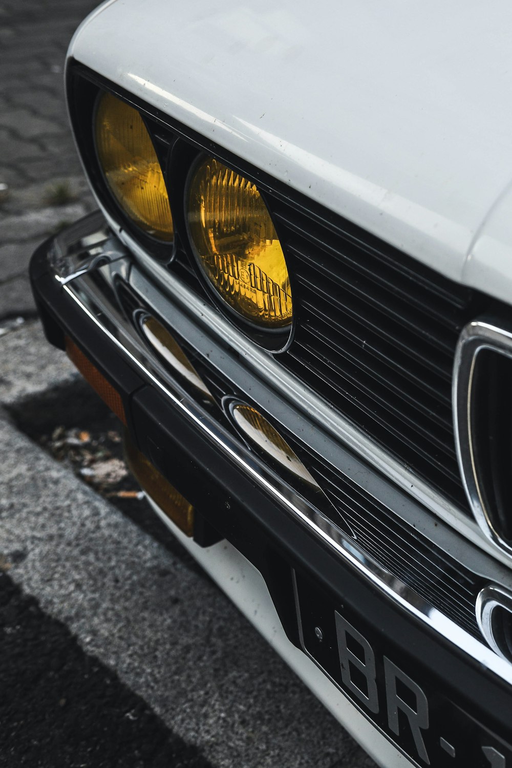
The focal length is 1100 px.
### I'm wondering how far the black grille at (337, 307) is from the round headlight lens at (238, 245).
Straight-line distance, the round headlight lens at (238, 245) to the black grille at (337, 307): 12.7 cm.

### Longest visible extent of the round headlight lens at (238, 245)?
The longest visible dimension of the round headlight lens at (238, 245) is 14.5 cm.

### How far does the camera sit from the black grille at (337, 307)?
The camera sees the black grille at (337, 307) at a depth of 79.6 cm.

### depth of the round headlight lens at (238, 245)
The round headlight lens at (238, 245) lies at roughly 88.3 cm from the camera.

